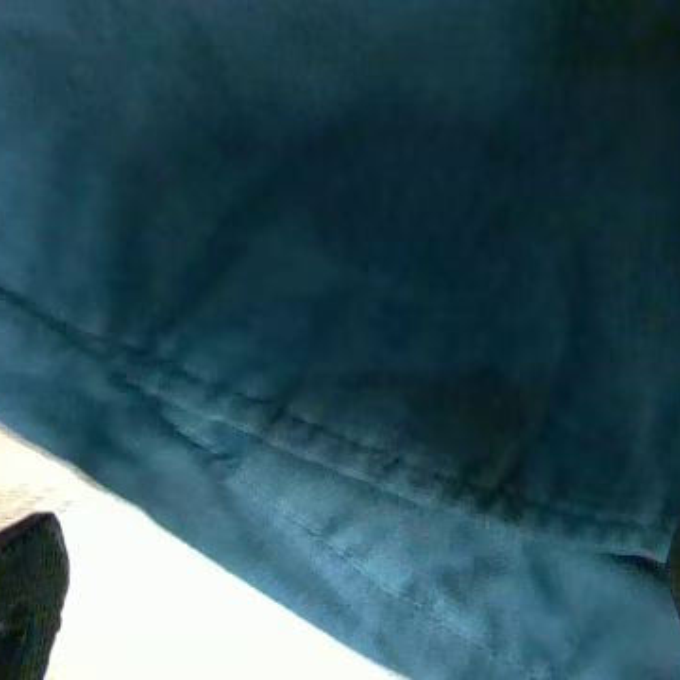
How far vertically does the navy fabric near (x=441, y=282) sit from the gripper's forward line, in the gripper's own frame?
Up 36 millimetres

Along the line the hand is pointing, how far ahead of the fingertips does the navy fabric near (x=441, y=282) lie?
27 millimetres

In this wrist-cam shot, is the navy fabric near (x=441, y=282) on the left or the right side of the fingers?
Right

